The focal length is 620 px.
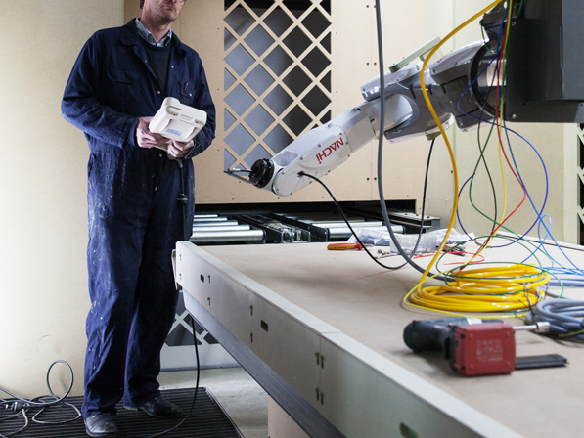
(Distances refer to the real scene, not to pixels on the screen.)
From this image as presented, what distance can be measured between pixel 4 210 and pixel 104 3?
2.80ft

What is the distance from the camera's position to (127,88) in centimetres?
203

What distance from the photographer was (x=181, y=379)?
2586 millimetres

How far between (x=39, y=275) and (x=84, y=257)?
0.55 feet

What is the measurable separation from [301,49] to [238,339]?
2206 mm

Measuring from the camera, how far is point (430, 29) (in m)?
3.01

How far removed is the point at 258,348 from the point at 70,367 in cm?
168

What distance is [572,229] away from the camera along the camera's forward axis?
3053 millimetres

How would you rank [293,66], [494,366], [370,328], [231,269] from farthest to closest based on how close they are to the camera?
[293,66], [231,269], [370,328], [494,366]

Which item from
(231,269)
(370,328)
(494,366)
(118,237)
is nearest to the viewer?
(494,366)

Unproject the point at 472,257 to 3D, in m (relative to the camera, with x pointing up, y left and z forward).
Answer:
(-0.07, -0.35, 1.20)

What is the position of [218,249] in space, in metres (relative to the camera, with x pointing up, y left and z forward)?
(-0.07, 0.18, 1.50)

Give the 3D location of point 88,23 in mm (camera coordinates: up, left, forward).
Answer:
(730, 760, 2320)

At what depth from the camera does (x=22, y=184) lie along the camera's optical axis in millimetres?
2295

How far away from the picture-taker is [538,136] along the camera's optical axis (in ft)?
9.79

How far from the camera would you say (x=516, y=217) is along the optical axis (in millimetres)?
3088

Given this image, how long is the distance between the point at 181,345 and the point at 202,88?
1120 millimetres

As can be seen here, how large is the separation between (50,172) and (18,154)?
0.13 metres

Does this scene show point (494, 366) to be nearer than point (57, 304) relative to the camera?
Yes

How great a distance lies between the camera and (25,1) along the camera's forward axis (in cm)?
228

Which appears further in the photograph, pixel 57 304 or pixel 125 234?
pixel 57 304

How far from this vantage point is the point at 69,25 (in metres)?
2.31

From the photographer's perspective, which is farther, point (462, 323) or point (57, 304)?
point (57, 304)
